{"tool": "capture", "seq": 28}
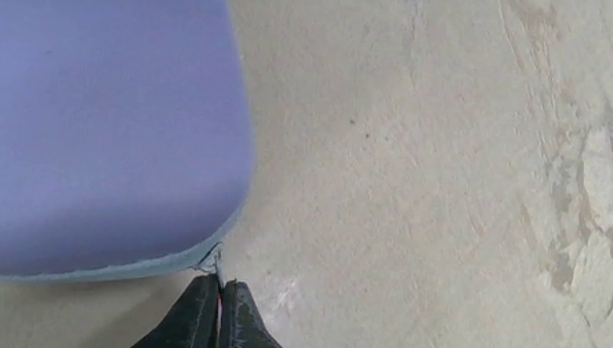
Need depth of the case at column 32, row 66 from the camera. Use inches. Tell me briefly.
3.9 in, roughly.
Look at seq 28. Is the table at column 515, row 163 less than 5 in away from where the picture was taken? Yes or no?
no
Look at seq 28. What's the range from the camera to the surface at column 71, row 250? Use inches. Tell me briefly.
Its depth is about 4.0 in.
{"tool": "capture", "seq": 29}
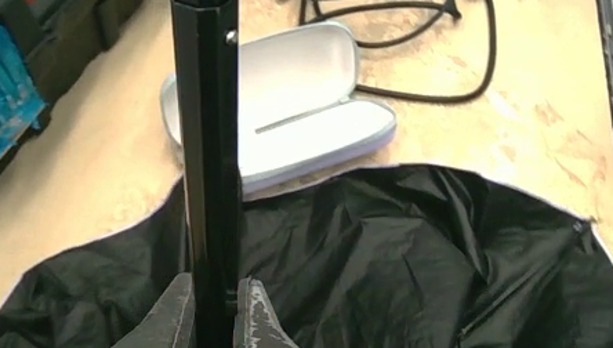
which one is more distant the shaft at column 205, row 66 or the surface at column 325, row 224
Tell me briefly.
The surface at column 325, row 224 is further away.
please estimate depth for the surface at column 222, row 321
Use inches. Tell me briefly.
The camera is 4.4 in from the surface at column 222, row 321.
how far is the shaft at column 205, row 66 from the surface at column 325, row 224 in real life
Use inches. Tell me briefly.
That's roughly 15.8 in.
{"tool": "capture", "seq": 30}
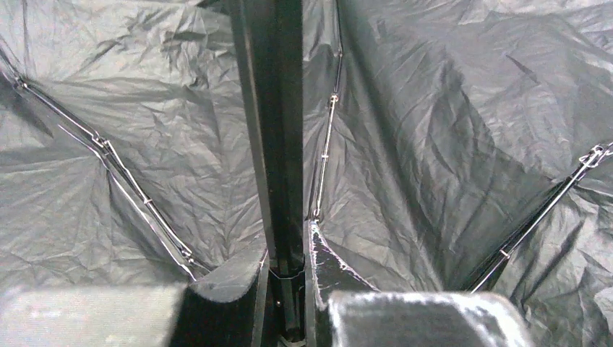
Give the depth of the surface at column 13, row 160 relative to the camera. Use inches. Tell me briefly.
14.6 in from the camera.
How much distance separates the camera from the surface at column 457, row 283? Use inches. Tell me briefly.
Estimated at 12.4 in.
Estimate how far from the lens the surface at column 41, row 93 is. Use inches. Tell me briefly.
About 15.0 in from the camera.
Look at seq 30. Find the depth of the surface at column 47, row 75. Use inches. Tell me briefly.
Its depth is about 15.1 in.
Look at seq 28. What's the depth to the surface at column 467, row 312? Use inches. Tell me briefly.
Close to 8.5 in.
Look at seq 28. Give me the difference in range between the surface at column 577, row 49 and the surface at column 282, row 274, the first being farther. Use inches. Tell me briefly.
I'd say 3.7 in.
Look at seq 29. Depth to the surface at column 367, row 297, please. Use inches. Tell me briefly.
16.2 in or so.
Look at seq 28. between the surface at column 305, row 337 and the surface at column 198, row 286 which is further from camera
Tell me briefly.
I'd go with the surface at column 305, row 337.
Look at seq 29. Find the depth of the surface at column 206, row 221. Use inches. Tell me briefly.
Looks like 3.8 in.
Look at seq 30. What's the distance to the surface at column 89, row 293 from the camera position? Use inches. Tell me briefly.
It's roughly 1.3 in from the lens.
